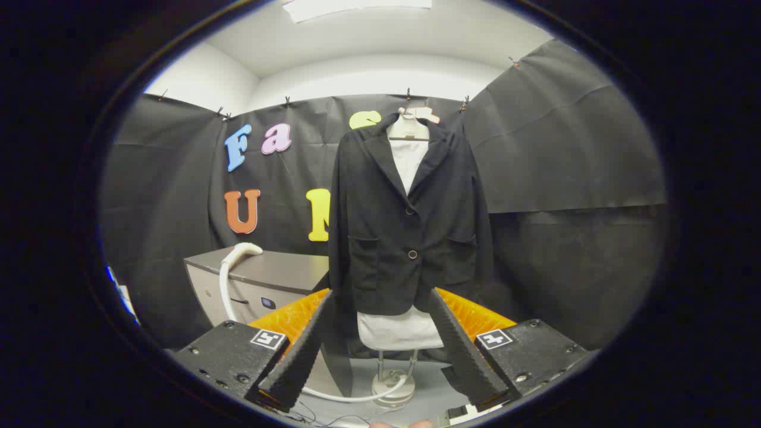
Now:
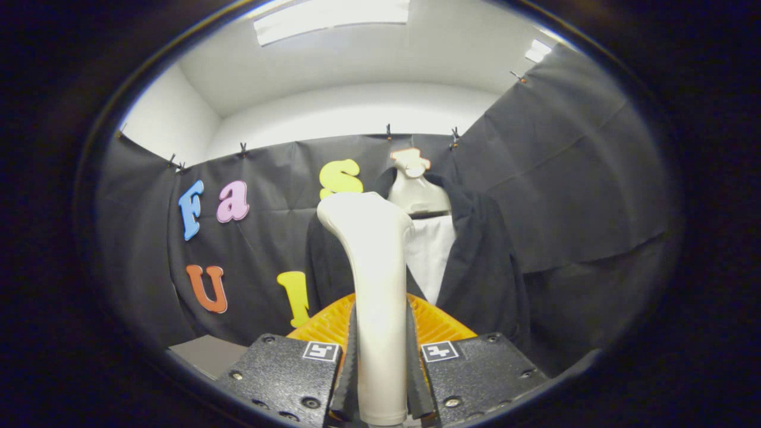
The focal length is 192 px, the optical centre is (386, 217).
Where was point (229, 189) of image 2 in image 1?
[274, 129]
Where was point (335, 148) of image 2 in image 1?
[363, 102]
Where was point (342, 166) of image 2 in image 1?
[367, 115]
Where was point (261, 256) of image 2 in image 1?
[296, 178]
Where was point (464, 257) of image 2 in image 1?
[430, 163]
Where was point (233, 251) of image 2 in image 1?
[272, 176]
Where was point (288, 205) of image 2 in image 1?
[322, 140]
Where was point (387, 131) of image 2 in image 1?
[407, 93]
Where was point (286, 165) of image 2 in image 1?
[323, 113]
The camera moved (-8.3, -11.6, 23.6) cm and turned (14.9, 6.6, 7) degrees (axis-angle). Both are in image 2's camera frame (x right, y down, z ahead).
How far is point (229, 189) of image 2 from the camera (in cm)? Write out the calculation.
Match in image 1: (274, 129)
Lens distortion: too large to triangulate
Depth by eye: about 67.0 cm
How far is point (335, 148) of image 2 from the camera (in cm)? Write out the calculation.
Match in image 1: (363, 102)
Lens distortion: too large to triangulate
Depth by eye: about 83.4 cm
